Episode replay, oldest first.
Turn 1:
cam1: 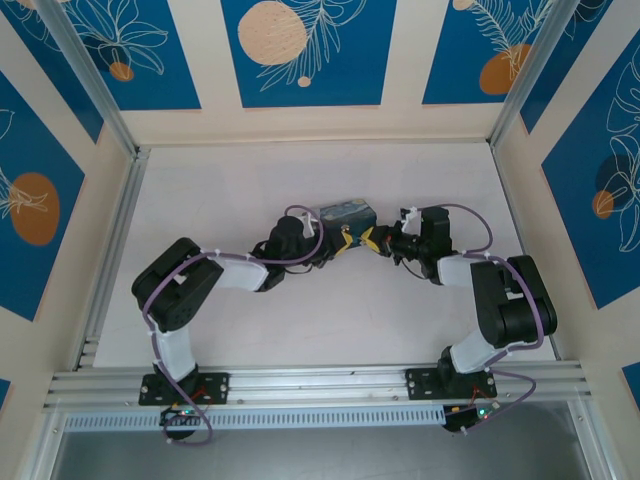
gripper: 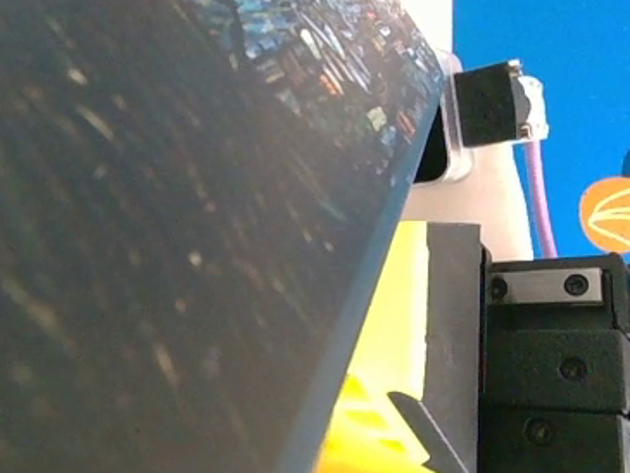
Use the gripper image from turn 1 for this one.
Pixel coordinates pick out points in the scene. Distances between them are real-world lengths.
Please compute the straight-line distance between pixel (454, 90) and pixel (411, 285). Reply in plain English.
The real-world distance between pixel (454, 90) and pixel (411, 285) is approximately 3.6 in.

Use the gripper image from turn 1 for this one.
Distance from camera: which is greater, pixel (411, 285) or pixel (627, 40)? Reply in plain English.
From the camera's viewpoint, the farther of pixel (411, 285) and pixel (627, 40) is pixel (627, 40).

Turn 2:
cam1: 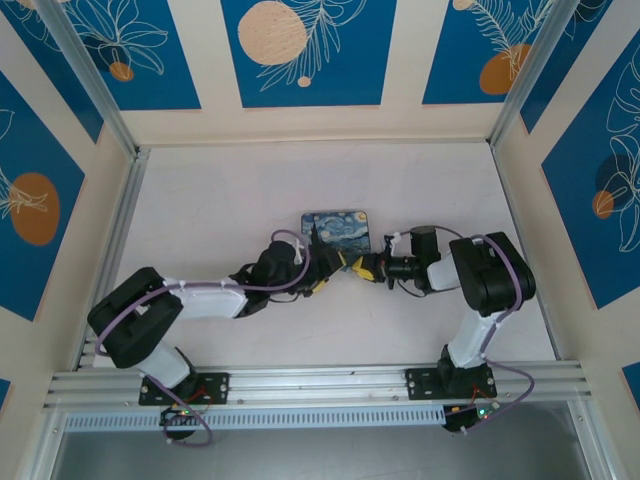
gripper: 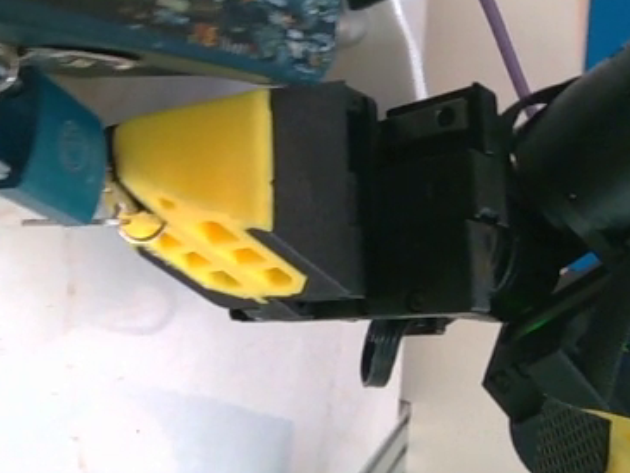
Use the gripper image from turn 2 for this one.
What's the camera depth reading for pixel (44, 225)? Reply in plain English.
Relative to the camera, pixel (44, 225) sits at a depth of 7.2 in.

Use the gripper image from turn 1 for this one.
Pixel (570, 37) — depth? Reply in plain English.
The estimated depth of pixel (570, 37) from the camera is 22.9 in.

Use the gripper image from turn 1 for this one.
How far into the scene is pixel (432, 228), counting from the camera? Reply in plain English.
The distance from the camera to pixel (432, 228) is 5.6 in.

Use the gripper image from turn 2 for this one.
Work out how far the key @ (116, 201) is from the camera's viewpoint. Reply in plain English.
The distance between the lens and the key @ (116, 201) is 6.2 in.

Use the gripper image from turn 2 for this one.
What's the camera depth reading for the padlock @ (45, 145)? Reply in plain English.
The padlock @ (45, 145) appears at a camera distance of 5.2 in.

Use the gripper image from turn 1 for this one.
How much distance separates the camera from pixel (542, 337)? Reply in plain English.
Along the camera's viewing axis, pixel (542, 337) is 6.9 in out.

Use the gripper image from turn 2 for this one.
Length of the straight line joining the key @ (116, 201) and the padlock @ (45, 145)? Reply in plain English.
The direct distance between the key @ (116, 201) and the padlock @ (45, 145) works out to 1.2 in.

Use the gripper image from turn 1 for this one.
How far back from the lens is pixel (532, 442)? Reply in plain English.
The depth of pixel (532, 442) is 6.5 in.

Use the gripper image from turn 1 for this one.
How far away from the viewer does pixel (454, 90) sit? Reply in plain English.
Measured from the camera, pixel (454, 90) is 8.1 in away.

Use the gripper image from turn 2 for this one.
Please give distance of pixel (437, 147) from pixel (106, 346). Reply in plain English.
Between pixel (437, 147) and pixel (106, 346), the distance is 4.8 in.

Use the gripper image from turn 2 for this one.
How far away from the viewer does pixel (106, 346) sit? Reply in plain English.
Pixel (106, 346) has a depth from the camera of 8.6 in.

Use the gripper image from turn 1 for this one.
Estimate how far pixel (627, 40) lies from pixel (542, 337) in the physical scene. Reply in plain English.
Taking depth into account, pixel (542, 337) and pixel (627, 40) are 19.0 in apart.

